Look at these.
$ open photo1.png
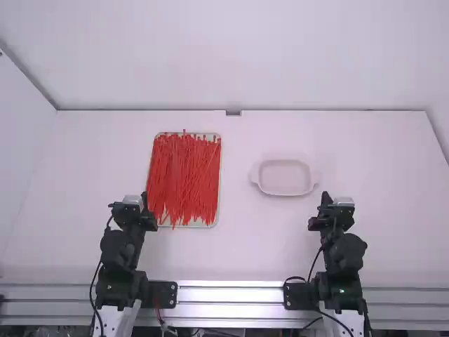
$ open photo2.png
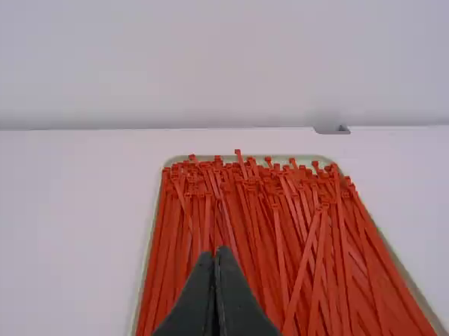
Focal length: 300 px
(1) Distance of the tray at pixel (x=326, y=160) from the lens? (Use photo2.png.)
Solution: ~18.1 in
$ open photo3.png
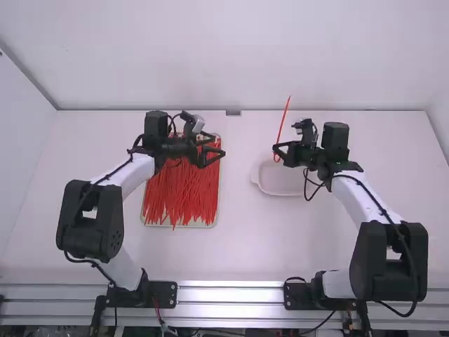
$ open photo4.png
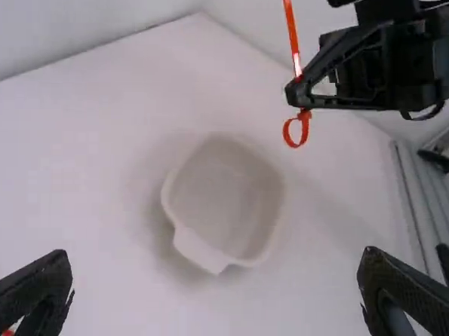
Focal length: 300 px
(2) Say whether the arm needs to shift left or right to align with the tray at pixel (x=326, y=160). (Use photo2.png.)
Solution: Right
